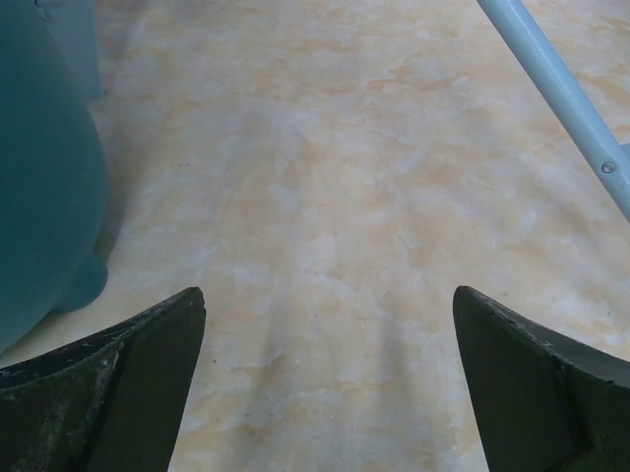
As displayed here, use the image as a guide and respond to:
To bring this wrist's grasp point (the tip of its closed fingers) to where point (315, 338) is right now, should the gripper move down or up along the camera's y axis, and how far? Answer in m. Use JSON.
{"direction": "down", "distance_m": 0.031}

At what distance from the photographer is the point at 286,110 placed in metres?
0.312

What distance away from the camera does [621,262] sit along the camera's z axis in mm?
235

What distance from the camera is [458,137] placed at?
0.960 feet

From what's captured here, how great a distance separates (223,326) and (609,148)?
0.646ft

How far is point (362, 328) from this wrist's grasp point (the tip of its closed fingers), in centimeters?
7.9

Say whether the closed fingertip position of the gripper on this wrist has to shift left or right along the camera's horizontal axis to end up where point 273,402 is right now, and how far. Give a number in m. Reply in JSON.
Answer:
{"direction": "left", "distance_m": 0.025}

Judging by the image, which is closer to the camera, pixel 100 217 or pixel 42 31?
pixel 42 31

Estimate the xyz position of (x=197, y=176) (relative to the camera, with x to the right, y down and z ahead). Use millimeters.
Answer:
(-76, -38, 280)

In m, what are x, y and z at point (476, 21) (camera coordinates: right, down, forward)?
(0.144, -0.191, 0.369)

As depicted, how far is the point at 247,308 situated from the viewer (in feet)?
0.749

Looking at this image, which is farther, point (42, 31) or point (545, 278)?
point (545, 278)

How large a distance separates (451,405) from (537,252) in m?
0.107

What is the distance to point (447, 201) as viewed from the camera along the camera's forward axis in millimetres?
263

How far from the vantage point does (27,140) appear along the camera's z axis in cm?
16.7

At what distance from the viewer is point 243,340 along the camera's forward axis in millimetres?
219

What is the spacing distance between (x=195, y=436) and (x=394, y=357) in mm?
100

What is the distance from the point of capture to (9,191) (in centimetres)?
16.4

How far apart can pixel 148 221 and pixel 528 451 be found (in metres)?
0.233

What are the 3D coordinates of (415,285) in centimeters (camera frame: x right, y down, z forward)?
(5.6, 2.8, 23.3)

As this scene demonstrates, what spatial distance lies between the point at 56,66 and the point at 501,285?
0.240m

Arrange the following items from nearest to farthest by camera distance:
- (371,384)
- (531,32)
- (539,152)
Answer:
(531,32)
(371,384)
(539,152)

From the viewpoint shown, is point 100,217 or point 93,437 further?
point 100,217

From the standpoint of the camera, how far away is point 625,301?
222 mm

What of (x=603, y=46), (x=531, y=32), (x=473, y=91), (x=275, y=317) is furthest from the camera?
(x=603, y=46)

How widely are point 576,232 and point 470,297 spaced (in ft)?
0.526

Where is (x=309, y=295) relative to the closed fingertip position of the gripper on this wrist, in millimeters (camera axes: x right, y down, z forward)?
(-8, 11, 83)
